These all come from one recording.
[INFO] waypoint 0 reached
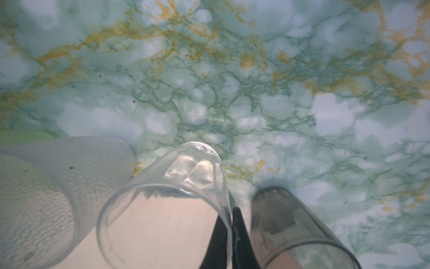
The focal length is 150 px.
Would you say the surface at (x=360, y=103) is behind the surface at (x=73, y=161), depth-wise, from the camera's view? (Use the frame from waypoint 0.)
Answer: Yep.
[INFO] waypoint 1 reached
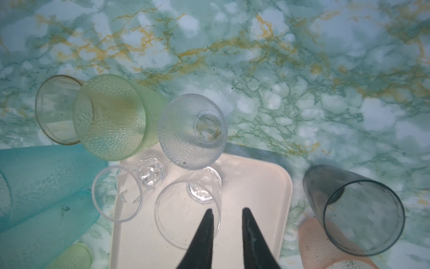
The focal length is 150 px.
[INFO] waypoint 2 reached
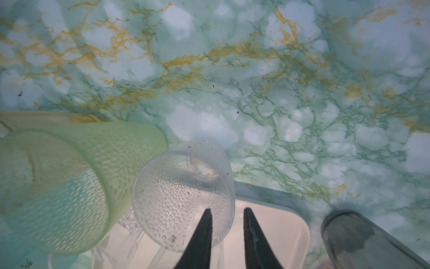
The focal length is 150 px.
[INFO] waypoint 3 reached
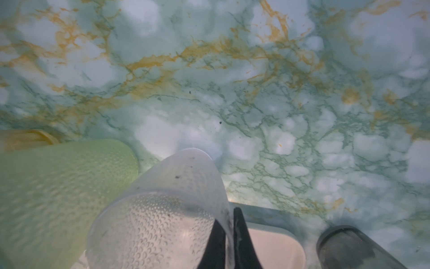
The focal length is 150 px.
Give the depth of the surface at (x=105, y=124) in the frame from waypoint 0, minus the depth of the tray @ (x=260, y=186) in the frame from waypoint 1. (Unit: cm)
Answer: -7.4 centimeters.
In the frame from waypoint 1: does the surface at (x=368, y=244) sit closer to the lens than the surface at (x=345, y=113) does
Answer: Yep.
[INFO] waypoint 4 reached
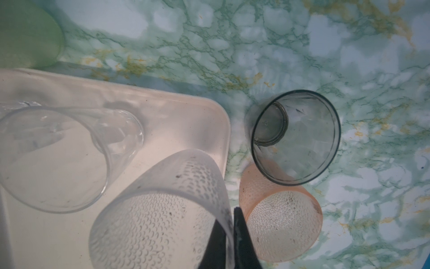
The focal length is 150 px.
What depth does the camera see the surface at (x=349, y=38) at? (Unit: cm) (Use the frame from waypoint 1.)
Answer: 20.3 centimeters.
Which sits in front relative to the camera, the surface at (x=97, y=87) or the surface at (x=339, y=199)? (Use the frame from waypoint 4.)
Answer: The surface at (x=97, y=87).
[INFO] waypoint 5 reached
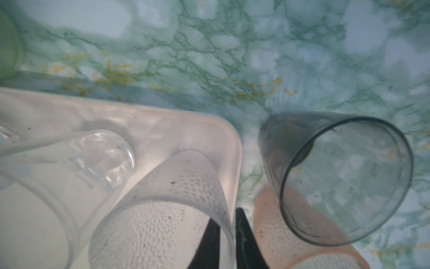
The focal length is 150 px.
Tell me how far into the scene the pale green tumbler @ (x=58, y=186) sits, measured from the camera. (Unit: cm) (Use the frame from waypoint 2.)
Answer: 12.1 centimeters.
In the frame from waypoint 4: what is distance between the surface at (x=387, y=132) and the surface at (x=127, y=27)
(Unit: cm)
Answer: 35.4 centimeters.
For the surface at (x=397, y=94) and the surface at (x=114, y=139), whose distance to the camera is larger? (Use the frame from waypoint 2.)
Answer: The surface at (x=397, y=94).
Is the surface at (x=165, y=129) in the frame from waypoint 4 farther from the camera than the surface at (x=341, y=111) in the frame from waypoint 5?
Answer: Yep.
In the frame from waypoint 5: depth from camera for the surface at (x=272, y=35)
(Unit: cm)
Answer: 13.0 centimeters.
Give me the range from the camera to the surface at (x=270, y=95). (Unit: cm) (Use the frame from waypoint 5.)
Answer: 14.3 centimeters.
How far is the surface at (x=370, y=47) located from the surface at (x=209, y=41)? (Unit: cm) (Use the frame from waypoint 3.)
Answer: 13.5 centimeters.
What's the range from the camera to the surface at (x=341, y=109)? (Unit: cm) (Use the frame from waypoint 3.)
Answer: 13.8 centimeters.
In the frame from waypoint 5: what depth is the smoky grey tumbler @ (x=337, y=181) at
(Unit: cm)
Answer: 12.1 centimeters.
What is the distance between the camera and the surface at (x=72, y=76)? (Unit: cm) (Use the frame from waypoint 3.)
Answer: 13.6 centimeters.
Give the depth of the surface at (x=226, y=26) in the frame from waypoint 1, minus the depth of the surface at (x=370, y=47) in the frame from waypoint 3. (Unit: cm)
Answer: 9.1 centimeters.
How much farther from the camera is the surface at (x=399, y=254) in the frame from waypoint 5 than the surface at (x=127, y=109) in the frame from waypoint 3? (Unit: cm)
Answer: 7.4 centimeters.
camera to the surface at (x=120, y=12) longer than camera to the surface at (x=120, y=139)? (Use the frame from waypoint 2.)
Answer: Yep.
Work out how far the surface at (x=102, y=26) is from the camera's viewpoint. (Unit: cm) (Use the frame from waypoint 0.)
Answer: 13.9 centimeters.
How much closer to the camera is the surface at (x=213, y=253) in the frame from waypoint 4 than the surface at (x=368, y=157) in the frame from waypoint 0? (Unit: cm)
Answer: 10.7 centimeters.
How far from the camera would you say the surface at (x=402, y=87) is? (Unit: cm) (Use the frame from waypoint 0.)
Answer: 15.3 centimeters.
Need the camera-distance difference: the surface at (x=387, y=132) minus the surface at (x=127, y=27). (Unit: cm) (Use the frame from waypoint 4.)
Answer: 5.6 centimeters.
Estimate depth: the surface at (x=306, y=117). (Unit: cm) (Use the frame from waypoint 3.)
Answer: 14.0 centimeters.
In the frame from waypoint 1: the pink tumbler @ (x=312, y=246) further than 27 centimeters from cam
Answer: Nope.
